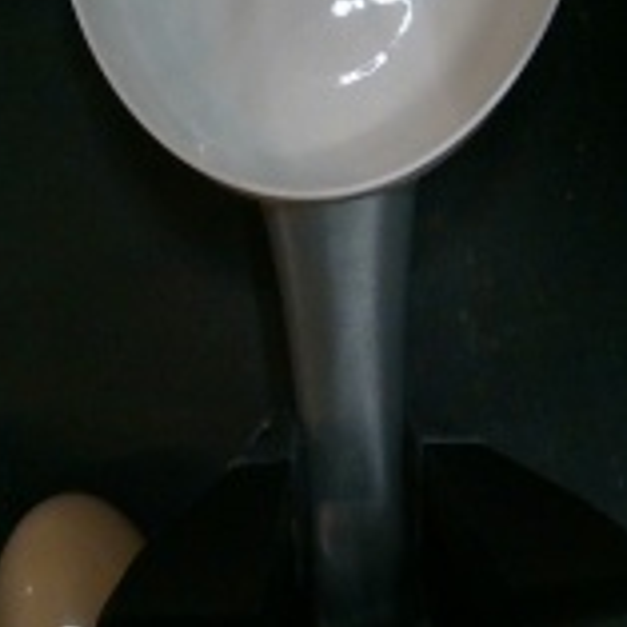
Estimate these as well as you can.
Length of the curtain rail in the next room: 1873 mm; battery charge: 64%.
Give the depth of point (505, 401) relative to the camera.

approx. 149 millimetres

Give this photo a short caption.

Gripper at a pan's handle

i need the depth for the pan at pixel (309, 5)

approx. 149 millimetres

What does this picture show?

A dark gripper is around the metal handle of a shiny, white-lined pan or similar vessel, with a smooth tan rounded object at the lower left, all against a dark surface.

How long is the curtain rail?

1873 mm

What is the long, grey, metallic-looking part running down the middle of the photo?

A handle

